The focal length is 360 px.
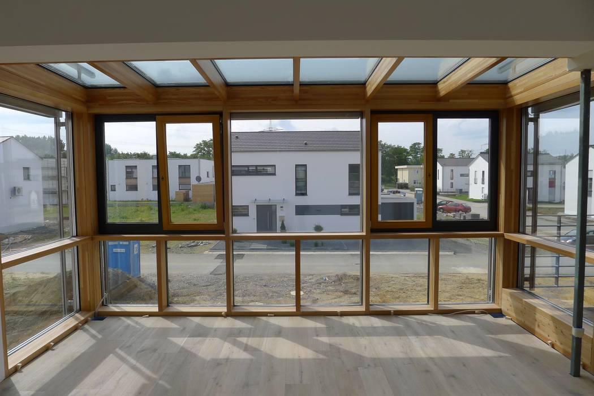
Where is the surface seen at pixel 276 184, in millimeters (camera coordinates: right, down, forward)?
(-242, -160, 4324)

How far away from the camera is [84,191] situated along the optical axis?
416 cm

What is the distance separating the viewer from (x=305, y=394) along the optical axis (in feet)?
8.83

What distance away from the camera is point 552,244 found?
3527 millimetres

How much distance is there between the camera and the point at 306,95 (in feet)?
13.2

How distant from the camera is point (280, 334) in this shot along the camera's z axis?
12.2 feet

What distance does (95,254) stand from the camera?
4.30 m

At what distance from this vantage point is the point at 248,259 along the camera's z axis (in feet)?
14.1

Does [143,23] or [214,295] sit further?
[214,295]

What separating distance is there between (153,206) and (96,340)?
60.6 inches

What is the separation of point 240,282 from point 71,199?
2.17 meters

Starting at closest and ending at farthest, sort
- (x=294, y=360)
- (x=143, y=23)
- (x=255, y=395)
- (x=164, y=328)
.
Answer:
(x=143, y=23) → (x=255, y=395) → (x=294, y=360) → (x=164, y=328)

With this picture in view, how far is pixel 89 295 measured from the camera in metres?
4.23

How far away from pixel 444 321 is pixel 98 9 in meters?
4.21

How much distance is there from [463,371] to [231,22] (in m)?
3.14

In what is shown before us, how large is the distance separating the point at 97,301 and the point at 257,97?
307 cm

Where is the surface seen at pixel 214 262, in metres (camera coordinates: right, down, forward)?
(-0.99, 0.78, 4.30)

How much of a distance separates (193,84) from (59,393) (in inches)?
120

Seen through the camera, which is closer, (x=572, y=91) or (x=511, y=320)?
(x=572, y=91)

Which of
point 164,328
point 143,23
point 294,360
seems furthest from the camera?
point 164,328

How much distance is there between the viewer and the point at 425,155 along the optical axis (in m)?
4.25

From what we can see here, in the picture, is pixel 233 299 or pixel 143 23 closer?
pixel 143 23

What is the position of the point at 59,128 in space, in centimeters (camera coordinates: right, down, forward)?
(-261, -76, 394)
